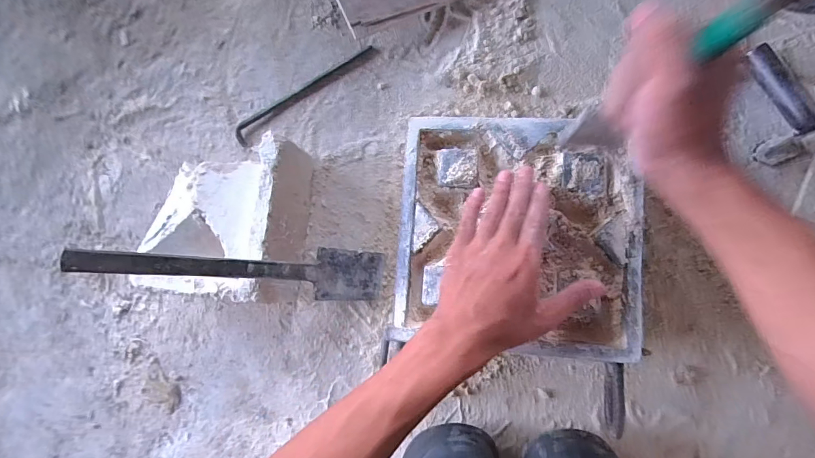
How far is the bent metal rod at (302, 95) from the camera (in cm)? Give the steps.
Edge pixels: (237, 140), (371, 45)
Real size ≈ 23.5 cm
Size in the image = √((371 - 237)² + (140 - 45)²) = 164 px
Focal length ≈ 400 px
Depth = focal length × real size / size in the image = 400 × 23.5 / 164 = 57.3 cm
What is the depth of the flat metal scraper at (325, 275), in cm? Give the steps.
Edge pixels: (59, 269), (382, 269)
Real size ≈ 35.2 cm
Size in the image = 382 - 59 = 323 px
Depth = focal length × real size / size in the image = 400 × 35.2 / 323 = 43.6 cm
